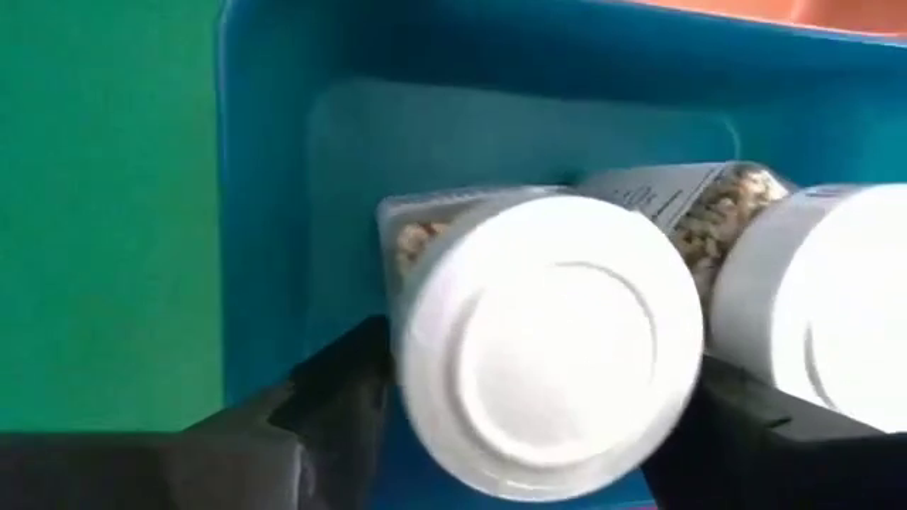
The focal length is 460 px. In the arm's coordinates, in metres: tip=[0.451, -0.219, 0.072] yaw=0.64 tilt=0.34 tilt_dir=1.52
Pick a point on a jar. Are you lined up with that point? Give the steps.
Jar: pixel (547, 342)
Where the gripper would land: (503, 336)
Error right in the image ~ -0.009 m (as if seen from straight overhead; perspective puts the point's pixel right of the landing spot)
Error up in the image ~ 0.012 m
Image right, in the arm's axes = (cos(yaw), sin(yaw)) = (cos(0.64), sin(0.64)) = (0.802, 0.597)
Image up, in the arm's axes = (-sin(yaw), cos(yaw)) = (-0.597, 0.802)
Move = error right * image right + error up * image up = -0.009 * (0.802, 0.597) + 0.012 * (-0.597, 0.802) = (-0.014, 0.004) m
Goal = tip + move = (0.451, -0.219) + (-0.014, 0.004) = (0.437, -0.215) m
Distance to move = sqrt((-0.014)**2 + 0.004**2) = 0.015 m
Lined up (within 0.02 m)? 0.015 < 0.02, so yes
